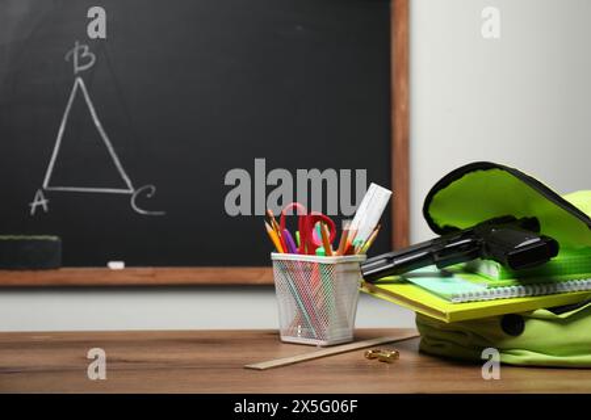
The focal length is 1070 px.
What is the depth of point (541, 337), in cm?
107.0
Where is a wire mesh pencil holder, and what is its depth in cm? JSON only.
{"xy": [317, 297], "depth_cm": 120.9}
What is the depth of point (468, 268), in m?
1.211
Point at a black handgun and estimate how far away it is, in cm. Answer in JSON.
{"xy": [469, 248], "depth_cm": 116.0}
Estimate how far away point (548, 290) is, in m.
1.091
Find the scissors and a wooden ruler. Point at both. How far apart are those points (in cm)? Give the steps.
Scissors: pixel (307, 227), depth ≈ 123.4 cm
Wooden ruler: pixel (330, 352), depth ≈ 116.5 cm
Gap across the image ≈ 13.6 cm
Depth gap = 123.4 − 116.5 = 6.9 cm
Straight-line distance = √(gap across the image² + depth gap²) = √(13.6² + 6.9²) = 15.3 cm
